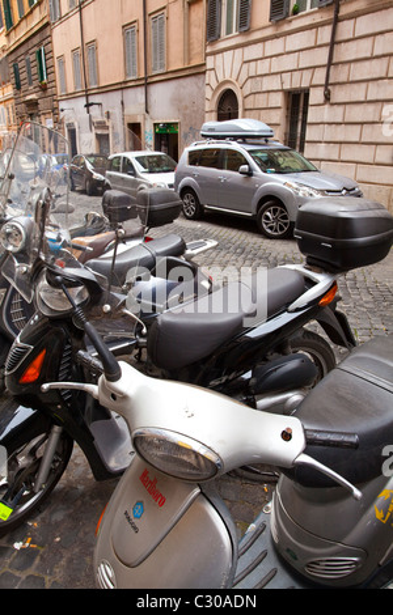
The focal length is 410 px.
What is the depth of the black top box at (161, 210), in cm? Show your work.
Edge pixels: (136, 208), (182, 208)
Real size ≈ 31.0 cm
Size in the image = 182 - 136 = 46 px
Distance = focal length * real size / size in the image = 410 * 31.0 / 46 = 276.3 cm
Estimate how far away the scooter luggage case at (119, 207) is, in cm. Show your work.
Edge pixels: (101, 207), (136, 207)
Real size ≈ 21.8 cm
Size in the image = 136 - 101 = 35 px
Distance = focal length * real size / size in the image = 410 * 21.8 / 35 = 255.4 cm
